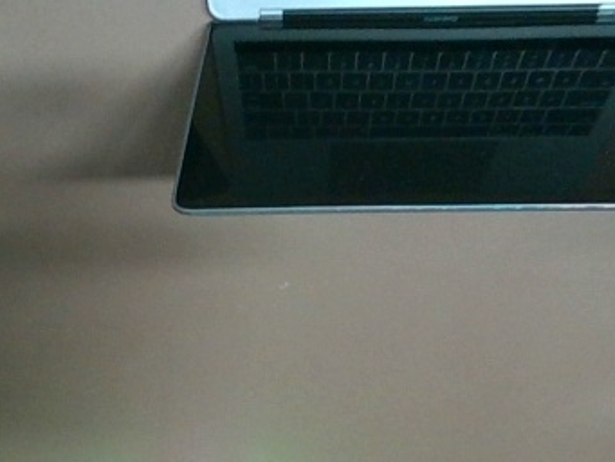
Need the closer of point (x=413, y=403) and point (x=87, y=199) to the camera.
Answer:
point (x=87, y=199)
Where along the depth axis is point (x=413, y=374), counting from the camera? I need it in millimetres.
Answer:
580 millimetres
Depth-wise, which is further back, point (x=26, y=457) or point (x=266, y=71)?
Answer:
point (x=26, y=457)
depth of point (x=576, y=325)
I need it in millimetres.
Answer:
566 millimetres
